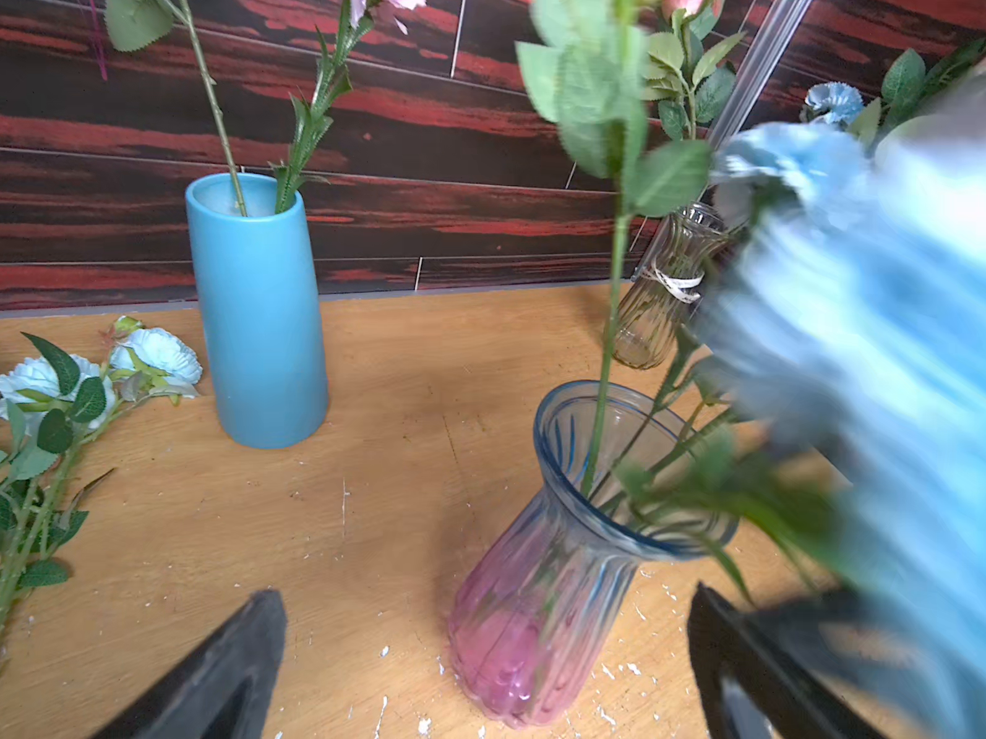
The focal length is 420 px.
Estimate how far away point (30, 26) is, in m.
0.32
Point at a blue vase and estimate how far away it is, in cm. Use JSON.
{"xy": [253, 258], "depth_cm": 28.4}
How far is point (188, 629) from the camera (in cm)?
28.7
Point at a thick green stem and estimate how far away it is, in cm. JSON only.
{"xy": [620, 248], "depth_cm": 20.3}
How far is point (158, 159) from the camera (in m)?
0.41
